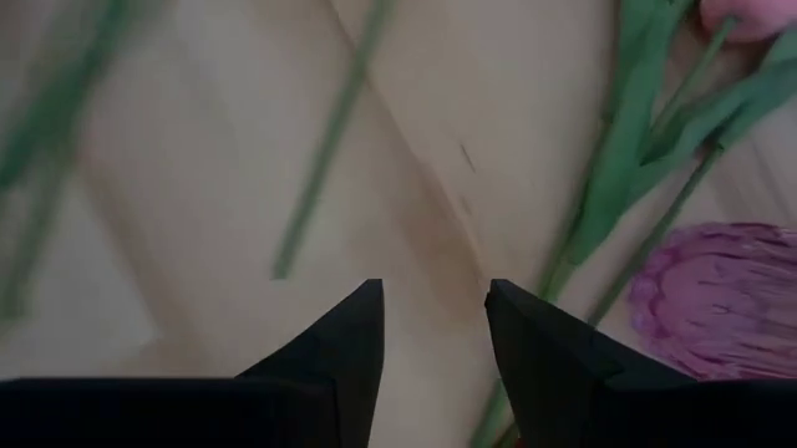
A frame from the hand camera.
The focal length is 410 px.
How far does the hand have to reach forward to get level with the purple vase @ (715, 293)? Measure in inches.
1.9 inches.
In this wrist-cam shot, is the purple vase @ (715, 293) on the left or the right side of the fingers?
Right.
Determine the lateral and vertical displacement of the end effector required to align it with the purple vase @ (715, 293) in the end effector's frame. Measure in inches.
4.6 inches to the right, 1.1 inches down.
